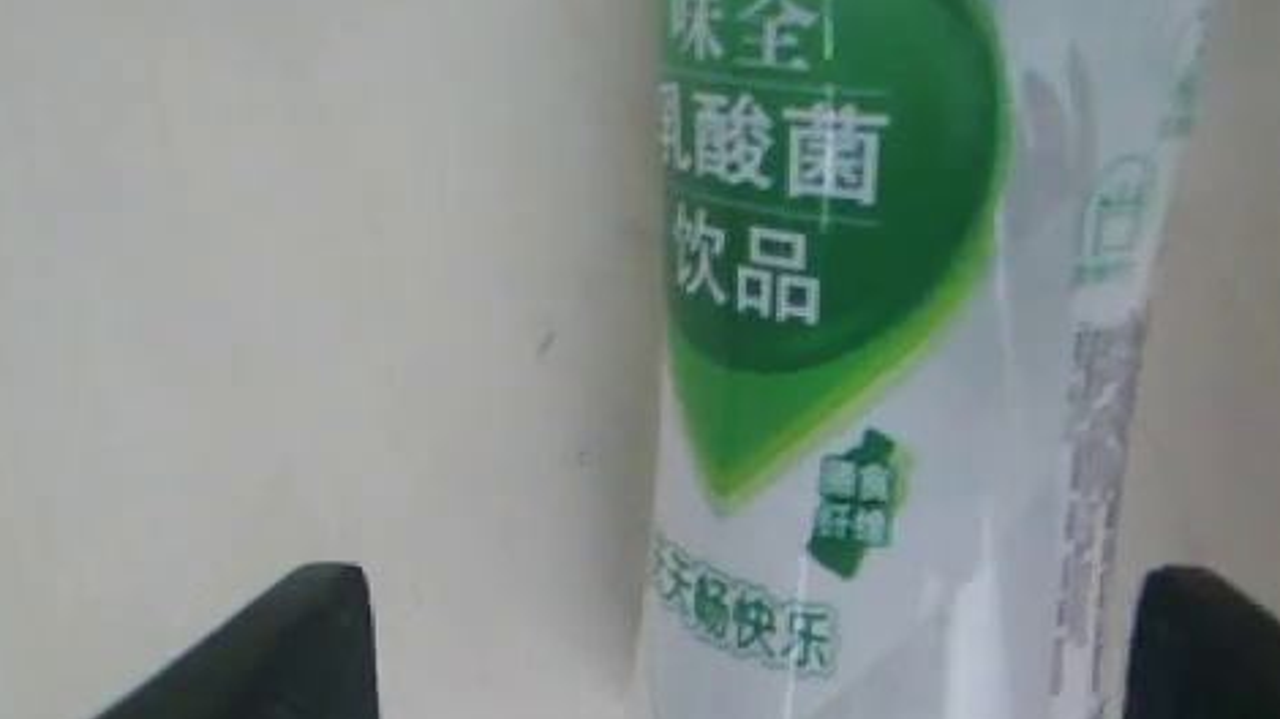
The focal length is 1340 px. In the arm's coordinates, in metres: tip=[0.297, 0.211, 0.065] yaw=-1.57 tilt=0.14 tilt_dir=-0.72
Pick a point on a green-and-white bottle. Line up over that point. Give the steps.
Green-and-white bottle: at (891, 347)
Going straight down, the gripper lands at: (719, 527)
Error right in the image ≈ 0.017 m
Error up in the image ≈ 0.022 m
Image right, in the arm's axes = (cos(yaw), sin(yaw)) = (cos(-1.57), sin(-1.57)) = (0.001, -1.000)
Image up, in the arm's axes = (-sin(yaw), cos(yaw)) = (1.000, 0.001)
Move = error right × image right + error up × image up = 0.017 × (0.001, -1.000) + 0.022 × (1.000, 0.001) = (0.022, -0.017) m
Target = tip + move = (0.297, 0.211) + (0.022, -0.017) = (0.319, 0.194) m
Distance to move = √(0.022² + (-0.017)²) = 0.028 m
Already lined up (within 0.02 m)? 0.028 ≥ 0.02, so no
